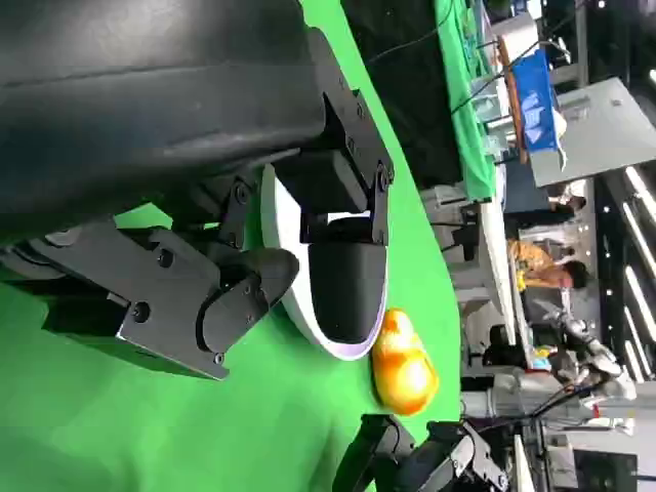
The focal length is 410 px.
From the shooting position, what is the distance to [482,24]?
146.7 centimetres

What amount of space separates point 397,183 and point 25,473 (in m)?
0.52

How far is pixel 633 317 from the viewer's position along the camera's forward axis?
14.969ft

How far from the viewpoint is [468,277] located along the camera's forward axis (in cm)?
136.2

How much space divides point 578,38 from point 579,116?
4900 mm

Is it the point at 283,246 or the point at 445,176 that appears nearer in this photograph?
the point at 283,246

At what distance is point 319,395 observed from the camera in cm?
30.1

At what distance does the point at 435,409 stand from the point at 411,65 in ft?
2.32

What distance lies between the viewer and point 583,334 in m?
2.21

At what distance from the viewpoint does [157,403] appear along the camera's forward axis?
178mm

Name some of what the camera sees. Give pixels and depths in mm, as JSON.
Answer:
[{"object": "seated person", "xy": [543, 267], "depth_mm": 2809}]

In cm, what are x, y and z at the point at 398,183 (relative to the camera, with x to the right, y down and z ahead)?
(9.3, -9.2, 58.5)

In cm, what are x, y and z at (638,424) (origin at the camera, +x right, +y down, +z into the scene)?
(181.6, 106.2, 238.0)

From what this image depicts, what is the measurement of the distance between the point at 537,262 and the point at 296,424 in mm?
2970

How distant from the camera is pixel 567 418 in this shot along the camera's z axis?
2.34 meters

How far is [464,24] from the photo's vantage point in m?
0.98

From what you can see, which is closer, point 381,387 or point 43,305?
point 43,305

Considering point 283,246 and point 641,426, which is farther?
point 641,426
